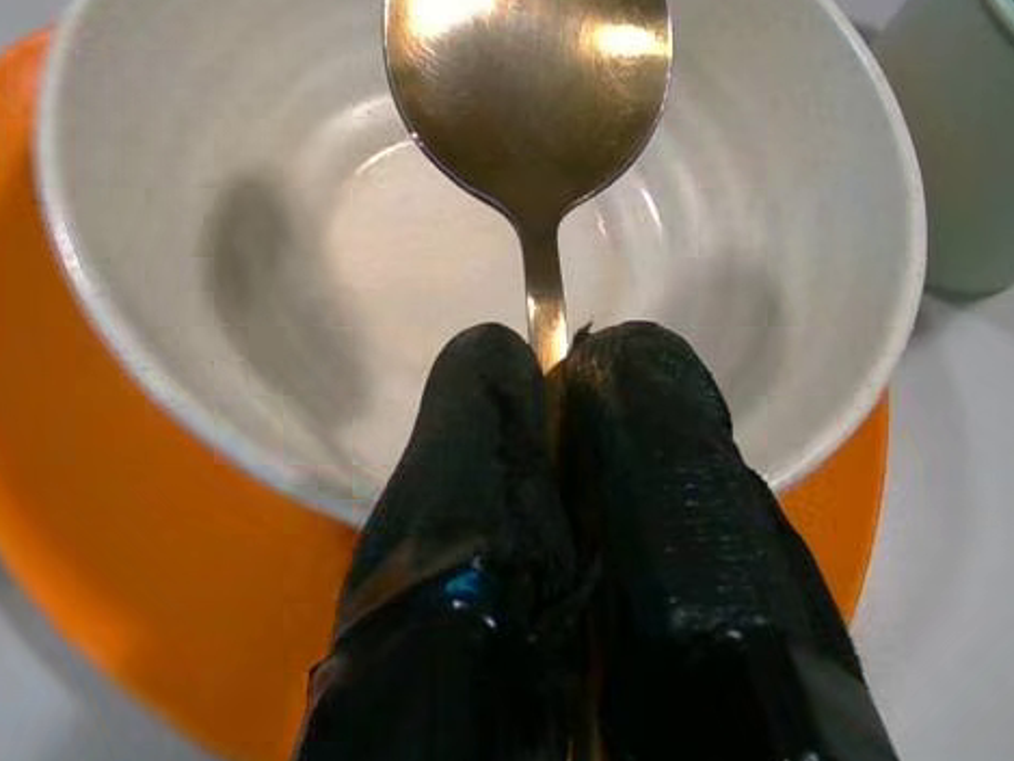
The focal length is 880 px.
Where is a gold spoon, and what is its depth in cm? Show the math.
Pixel: (532, 14)
Opposite edges: (415, 139), (666, 13)
Size in pixels = √((666 - 415)² + (139 - 13)²) = 281 px
True size ≈ 4.0 cm
Depth = focal length · true size / size in pixels = 880 · 4.0 / 281 = 12.5 cm
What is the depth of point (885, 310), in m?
0.163
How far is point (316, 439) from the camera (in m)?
0.172
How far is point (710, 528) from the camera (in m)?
0.063
